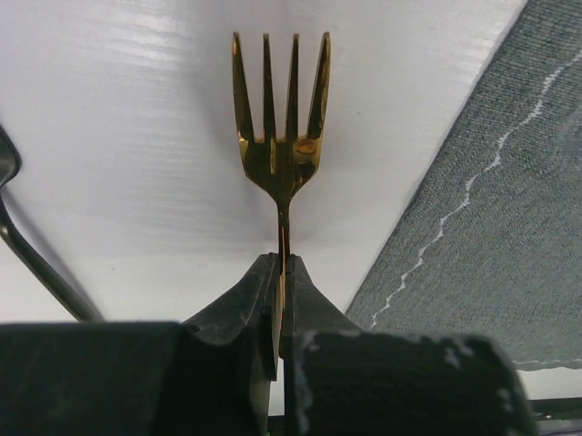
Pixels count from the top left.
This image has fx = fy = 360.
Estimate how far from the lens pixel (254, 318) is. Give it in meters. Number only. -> 0.081
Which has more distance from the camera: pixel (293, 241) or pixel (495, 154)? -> pixel (293, 241)
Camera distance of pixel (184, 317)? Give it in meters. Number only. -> 0.205
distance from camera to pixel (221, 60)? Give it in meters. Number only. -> 0.094
